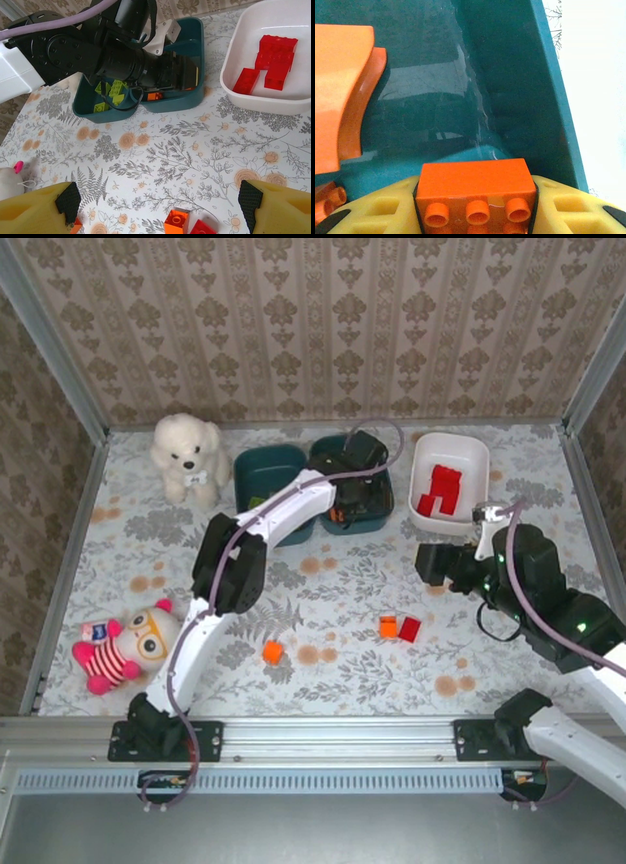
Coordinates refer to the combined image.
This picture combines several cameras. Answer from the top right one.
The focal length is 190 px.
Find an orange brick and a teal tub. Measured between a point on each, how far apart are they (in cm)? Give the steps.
Orange brick: at (475, 183), depth ≈ 7.8 cm
Teal tub: at (524, 88), depth ≈ 9.2 cm
Offset in the image plane ≈ 4.8 cm
Depth offset = 9.2 − 7.8 = 1.4 cm
Straight-line distance = √(offset in the image plane² + depth offset²) = √(4.8² + 1.4²) = 5.0 cm
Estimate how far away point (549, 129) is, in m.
0.09
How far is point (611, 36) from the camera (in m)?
0.17
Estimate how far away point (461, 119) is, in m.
0.13
